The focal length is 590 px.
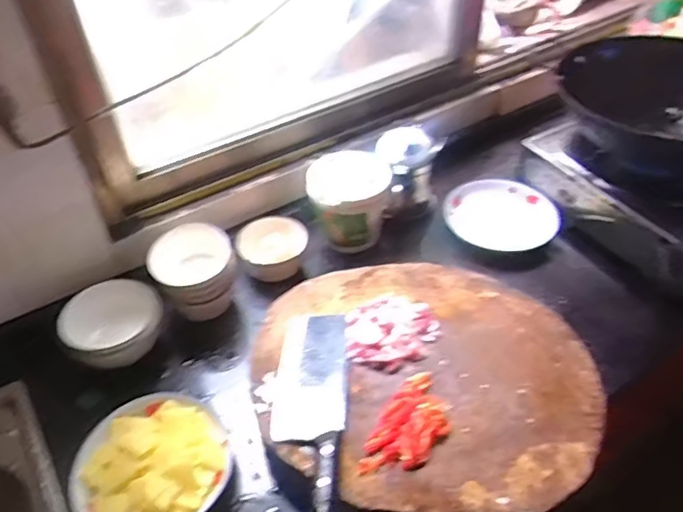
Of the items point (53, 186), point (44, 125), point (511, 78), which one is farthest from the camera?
point (511, 78)

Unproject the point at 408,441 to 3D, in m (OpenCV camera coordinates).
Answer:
(0.074, 0.205, 0.653)

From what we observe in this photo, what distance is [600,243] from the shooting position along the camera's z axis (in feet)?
3.16

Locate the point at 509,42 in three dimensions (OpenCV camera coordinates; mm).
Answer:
(356, -454, 1254)

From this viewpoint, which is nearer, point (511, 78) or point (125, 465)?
point (125, 465)

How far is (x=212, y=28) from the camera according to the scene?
4.004 ft

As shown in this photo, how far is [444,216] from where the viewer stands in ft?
3.31

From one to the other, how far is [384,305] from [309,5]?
0.71m

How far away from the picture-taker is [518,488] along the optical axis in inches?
24.68

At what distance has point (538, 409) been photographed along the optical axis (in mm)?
696

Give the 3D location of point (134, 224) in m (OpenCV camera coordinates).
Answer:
(-0.321, -0.048, 0.900)

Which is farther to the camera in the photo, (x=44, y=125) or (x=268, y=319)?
(x=268, y=319)

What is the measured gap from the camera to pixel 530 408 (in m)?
0.70

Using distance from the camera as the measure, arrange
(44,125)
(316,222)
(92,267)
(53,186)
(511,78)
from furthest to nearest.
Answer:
(511,78) → (316,222) → (92,267) → (53,186) → (44,125)

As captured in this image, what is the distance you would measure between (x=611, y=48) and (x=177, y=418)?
37.65 inches

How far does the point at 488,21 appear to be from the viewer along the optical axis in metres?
1.18

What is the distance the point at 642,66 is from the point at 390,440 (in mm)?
861

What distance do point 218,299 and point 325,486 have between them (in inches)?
15.50

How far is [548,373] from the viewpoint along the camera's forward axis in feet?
2.39

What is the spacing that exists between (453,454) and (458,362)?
13.0 centimetres

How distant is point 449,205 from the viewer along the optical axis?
3.397ft

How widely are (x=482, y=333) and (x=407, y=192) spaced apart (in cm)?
33.3

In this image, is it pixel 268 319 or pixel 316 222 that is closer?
pixel 268 319
